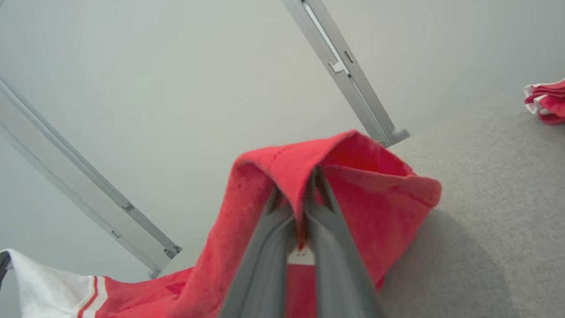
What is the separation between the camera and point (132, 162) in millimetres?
1051

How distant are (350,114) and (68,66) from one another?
3.110ft

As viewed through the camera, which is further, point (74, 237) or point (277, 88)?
point (74, 237)

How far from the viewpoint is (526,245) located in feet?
0.642

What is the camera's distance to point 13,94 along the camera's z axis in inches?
40.42

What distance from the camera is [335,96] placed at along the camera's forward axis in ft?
2.467

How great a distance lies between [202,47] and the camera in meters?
0.773

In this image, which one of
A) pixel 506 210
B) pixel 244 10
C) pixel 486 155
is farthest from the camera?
pixel 244 10

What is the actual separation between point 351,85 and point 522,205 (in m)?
0.563

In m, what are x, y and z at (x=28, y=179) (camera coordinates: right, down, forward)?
(-0.867, 0.070, 0.923)

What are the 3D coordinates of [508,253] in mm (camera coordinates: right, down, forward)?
(172, 73, 200)

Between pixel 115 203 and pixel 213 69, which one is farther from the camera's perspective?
pixel 115 203

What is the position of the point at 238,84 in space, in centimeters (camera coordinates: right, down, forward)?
(-13.0, -22.0, 80.0)

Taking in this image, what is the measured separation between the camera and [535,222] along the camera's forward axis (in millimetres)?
203

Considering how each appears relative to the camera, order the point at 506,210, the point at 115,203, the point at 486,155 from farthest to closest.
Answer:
the point at 115,203 > the point at 486,155 > the point at 506,210

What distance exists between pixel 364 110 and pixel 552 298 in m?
0.635

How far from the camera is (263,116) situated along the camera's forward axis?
0.832 m

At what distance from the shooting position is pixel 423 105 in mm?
710

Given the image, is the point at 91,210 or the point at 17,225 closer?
the point at 17,225

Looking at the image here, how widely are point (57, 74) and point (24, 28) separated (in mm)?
173

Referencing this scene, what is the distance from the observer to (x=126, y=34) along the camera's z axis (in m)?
0.808

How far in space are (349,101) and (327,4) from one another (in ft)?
0.830

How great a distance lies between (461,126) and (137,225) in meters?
1.211
